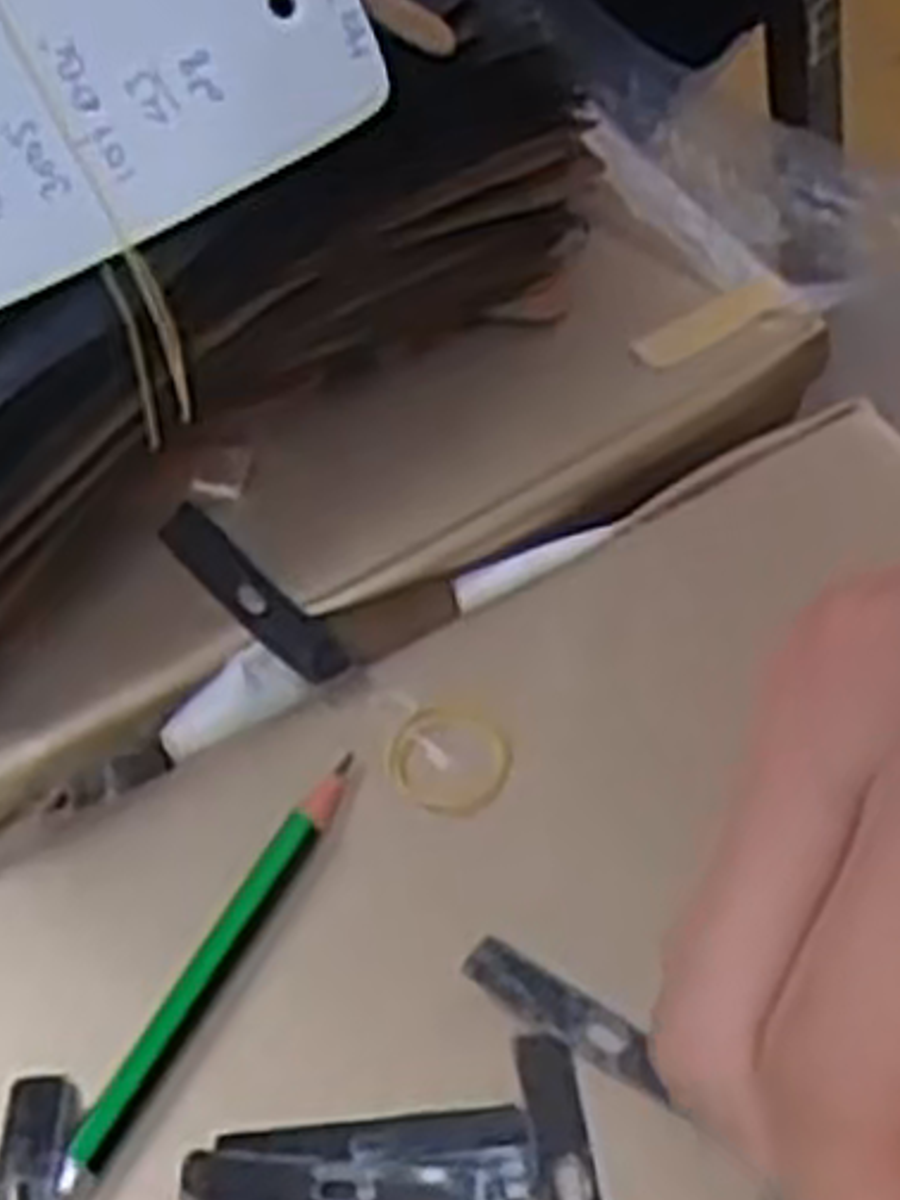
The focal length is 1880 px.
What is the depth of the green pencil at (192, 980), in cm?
33.5
